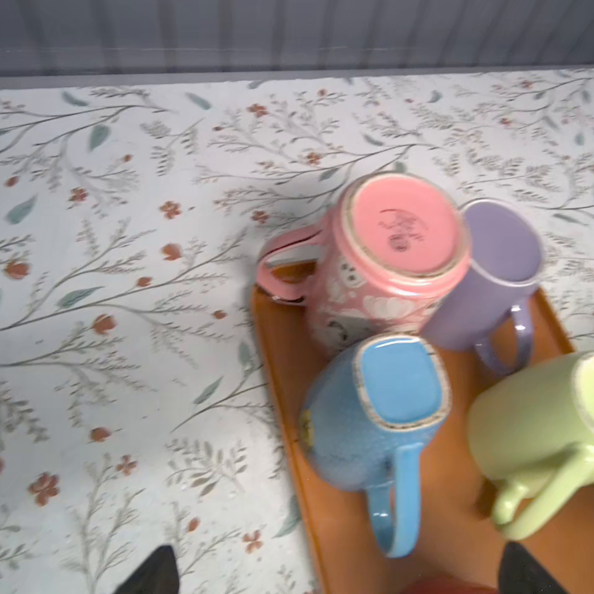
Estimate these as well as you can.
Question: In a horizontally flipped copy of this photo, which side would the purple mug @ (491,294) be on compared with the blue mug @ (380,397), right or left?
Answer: left

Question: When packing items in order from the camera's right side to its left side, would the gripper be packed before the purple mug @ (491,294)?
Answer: no

